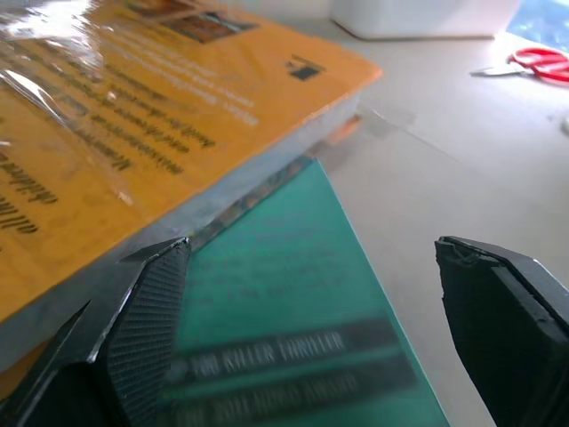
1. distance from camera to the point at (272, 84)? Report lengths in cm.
Approx. 16.5cm.
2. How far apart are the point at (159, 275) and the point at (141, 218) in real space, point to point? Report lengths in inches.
Approx. 1.1in.
